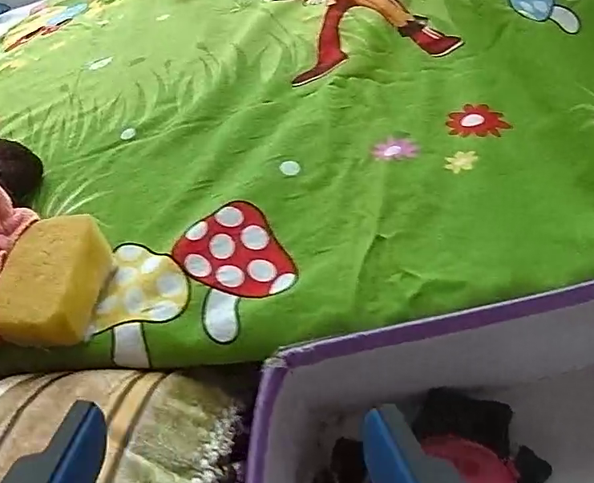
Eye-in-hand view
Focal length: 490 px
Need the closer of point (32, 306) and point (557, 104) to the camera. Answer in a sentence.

That's point (32, 306).

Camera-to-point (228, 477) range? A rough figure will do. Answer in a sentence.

Point (228, 477) sits about 7 inches away.

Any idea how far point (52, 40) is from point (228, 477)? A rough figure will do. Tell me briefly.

Around 19 inches, point to point.

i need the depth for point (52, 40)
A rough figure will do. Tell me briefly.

Around 18 inches.

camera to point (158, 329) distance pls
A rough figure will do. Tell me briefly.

Depth: 8 inches.

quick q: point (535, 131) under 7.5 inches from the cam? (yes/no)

no

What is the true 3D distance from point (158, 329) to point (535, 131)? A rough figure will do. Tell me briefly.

Roughly 9 inches.

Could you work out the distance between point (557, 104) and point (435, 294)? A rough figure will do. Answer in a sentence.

That's roughly 5 inches.

